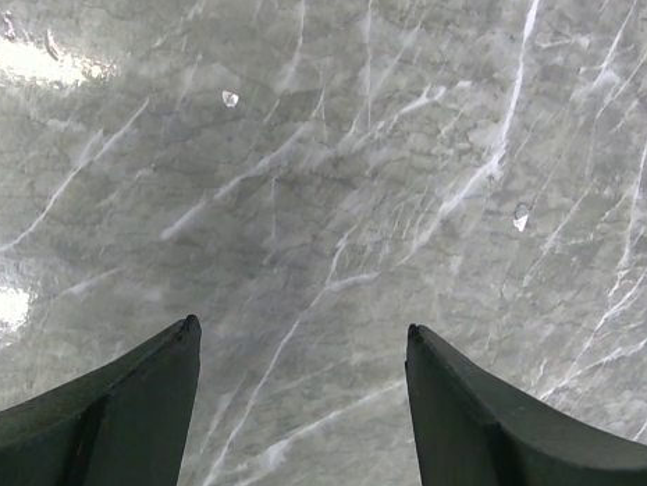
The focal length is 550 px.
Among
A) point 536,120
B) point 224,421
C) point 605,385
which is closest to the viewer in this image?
point 224,421

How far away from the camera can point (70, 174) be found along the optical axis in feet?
0.720

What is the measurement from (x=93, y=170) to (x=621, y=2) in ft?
0.947

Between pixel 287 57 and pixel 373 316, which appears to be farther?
pixel 373 316

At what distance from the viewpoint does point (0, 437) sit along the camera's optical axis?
69 millimetres

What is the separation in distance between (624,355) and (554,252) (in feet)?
0.363

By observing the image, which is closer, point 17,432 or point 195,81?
point 17,432

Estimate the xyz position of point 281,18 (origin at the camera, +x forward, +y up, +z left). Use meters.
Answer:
(0.237, 0.096, 0.018)

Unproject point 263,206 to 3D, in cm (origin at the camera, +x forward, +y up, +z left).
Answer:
(25.2, 1.6, 2.8)

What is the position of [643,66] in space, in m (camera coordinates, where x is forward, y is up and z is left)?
(0.320, 0.103, -0.187)

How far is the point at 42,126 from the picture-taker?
21.2 cm

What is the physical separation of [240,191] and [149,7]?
81 millimetres

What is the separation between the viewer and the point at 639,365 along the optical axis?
38.1 cm

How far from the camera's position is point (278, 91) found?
0.800 ft

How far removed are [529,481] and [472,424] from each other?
0.024 m

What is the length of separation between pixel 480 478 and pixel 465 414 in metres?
0.011

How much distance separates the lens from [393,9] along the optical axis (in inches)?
10.05

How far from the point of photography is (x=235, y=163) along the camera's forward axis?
24.3cm

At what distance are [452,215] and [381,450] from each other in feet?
0.462

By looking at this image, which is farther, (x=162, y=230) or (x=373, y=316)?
(x=373, y=316)

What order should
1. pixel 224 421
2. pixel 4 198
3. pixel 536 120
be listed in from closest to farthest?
pixel 4 198
pixel 224 421
pixel 536 120

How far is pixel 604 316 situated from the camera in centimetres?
35.6

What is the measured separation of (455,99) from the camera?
278mm
